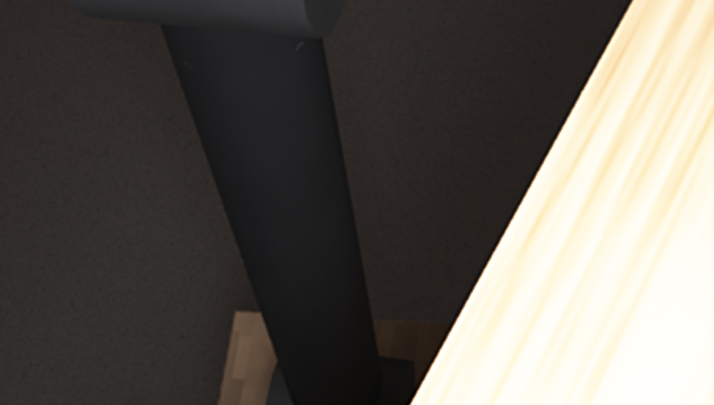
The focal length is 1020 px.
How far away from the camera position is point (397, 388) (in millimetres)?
722

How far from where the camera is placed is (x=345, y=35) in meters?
2.189

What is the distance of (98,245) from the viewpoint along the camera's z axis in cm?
204.7

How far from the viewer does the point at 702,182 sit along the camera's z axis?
31.7 centimetres

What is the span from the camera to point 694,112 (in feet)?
1.078

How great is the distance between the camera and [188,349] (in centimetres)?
192.6

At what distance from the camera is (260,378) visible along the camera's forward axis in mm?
892
